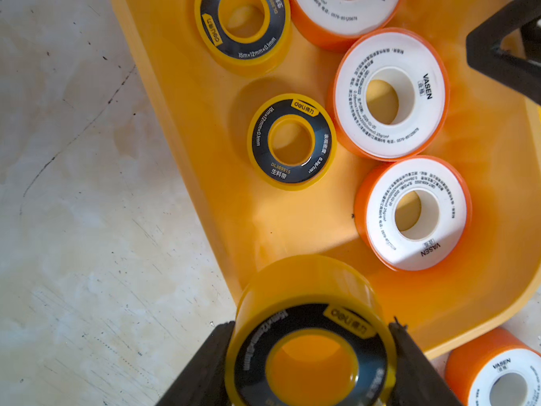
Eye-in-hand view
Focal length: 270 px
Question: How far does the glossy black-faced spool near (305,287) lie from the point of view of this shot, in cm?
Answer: about 7.4 cm

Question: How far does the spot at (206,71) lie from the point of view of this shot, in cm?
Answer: about 16.8 cm

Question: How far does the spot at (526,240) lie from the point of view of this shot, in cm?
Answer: about 12.6 cm

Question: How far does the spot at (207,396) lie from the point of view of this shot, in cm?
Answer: about 7.3 cm

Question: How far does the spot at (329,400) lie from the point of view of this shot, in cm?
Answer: about 8.2 cm

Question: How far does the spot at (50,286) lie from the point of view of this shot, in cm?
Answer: about 19.4 cm

